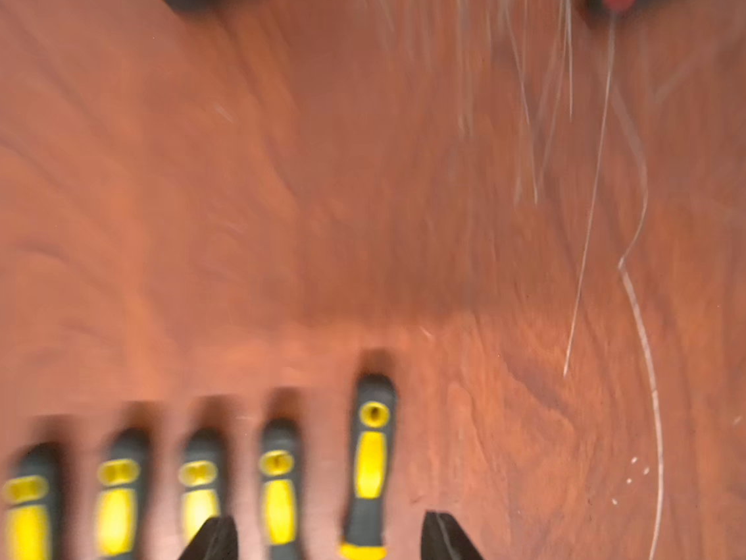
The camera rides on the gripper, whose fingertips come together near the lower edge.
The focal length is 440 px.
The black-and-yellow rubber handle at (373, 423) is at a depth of 16 cm.
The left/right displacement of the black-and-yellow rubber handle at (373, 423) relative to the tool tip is 1 cm right.
